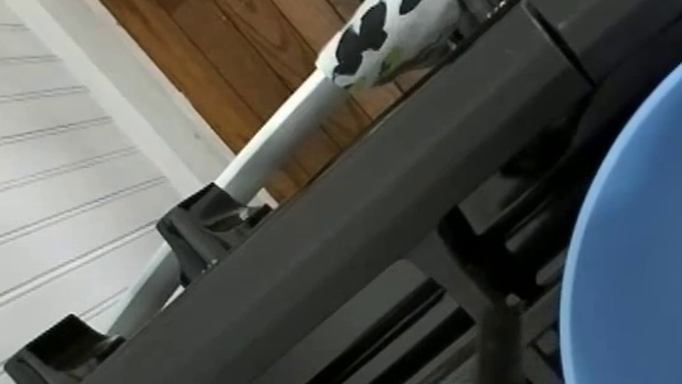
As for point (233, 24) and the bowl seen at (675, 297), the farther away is point (233, 24).
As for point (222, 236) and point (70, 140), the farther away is point (70, 140).
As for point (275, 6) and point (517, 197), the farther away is point (275, 6).
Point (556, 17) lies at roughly 27.6 cm from the camera.
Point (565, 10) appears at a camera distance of 27.5 cm.
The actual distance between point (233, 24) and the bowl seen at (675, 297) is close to 109.8 cm.
